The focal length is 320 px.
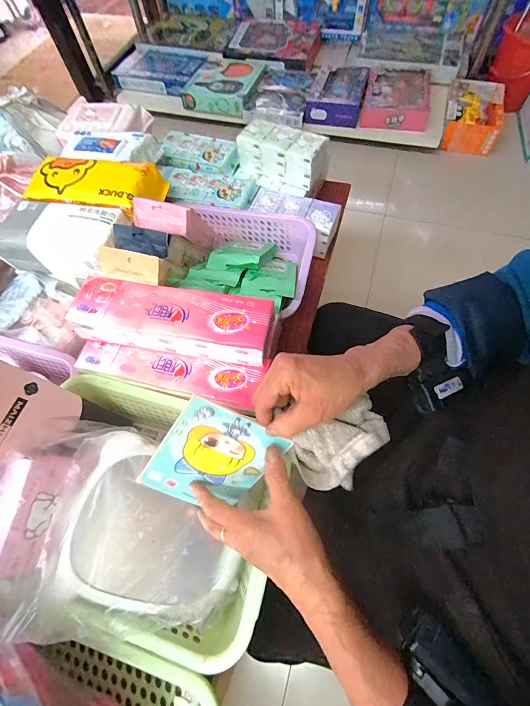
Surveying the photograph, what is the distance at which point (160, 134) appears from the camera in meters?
1.956

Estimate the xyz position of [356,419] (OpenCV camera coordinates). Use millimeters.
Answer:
(86, 63, 306)

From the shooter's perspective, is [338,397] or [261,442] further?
[261,442]

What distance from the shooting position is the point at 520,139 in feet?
4.442

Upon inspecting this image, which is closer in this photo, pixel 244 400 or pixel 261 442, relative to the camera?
pixel 261 442

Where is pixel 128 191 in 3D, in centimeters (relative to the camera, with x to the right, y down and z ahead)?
(-22.5, -26.6, 53.3)

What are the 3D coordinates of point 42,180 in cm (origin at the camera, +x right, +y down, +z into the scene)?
(-38.4, -29.6, 55.8)

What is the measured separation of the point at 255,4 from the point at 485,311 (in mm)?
2696

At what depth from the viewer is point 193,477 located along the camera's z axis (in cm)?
34.9

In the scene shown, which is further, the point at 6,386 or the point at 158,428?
the point at 158,428

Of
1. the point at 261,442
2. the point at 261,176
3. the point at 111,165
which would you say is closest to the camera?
the point at 261,442

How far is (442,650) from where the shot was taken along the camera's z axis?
0.255m

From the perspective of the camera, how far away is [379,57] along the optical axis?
62.67 inches

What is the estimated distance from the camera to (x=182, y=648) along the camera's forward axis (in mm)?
323

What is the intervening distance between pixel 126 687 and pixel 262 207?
28.21 inches

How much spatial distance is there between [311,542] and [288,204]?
0.551 m

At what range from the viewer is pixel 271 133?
0.626 metres

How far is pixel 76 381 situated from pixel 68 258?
0.219 metres

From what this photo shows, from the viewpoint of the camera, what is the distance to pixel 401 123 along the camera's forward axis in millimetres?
1384

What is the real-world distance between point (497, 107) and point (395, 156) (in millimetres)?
440

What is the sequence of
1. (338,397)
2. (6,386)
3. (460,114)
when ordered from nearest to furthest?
(338,397)
(6,386)
(460,114)

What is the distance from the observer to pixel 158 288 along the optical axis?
0.438 m
